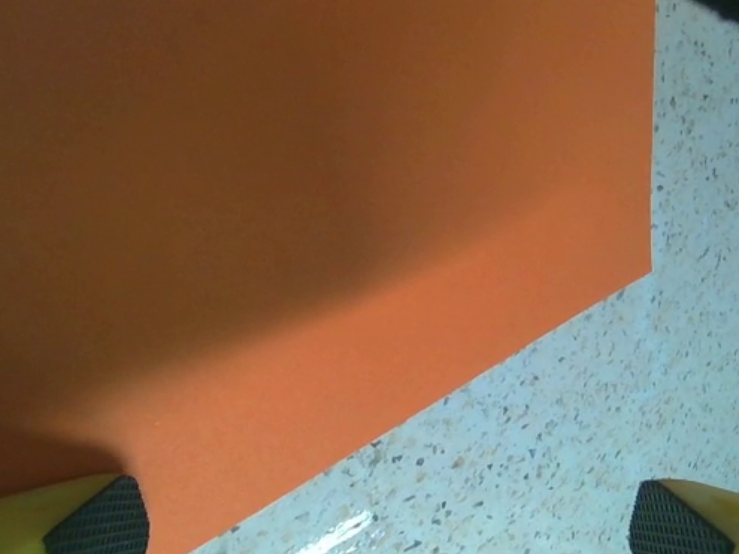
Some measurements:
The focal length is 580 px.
Q: Depth check: which is nearer the camera, the spot at 363,266 or the spot at 642,2?
[A] the spot at 642,2
[B] the spot at 363,266
A: B
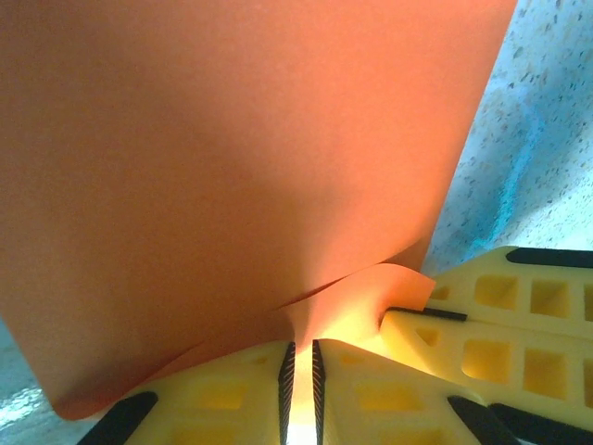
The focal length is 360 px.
Q: Depth check: which is nearer the camera, the spot at 477,70 or the spot at 157,277?
[A] the spot at 477,70
[B] the spot at 157,277
A: B
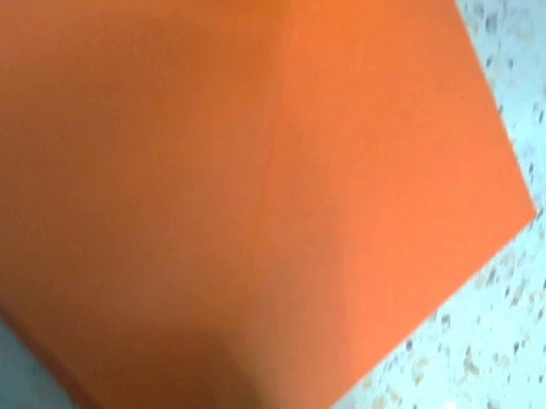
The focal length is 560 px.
Q: Depth check: which is nearer the camera, the spot at 12,223 or the spot at 430,341?
[A] the spot at 12,223
[B] the spot at 430,341
A: A
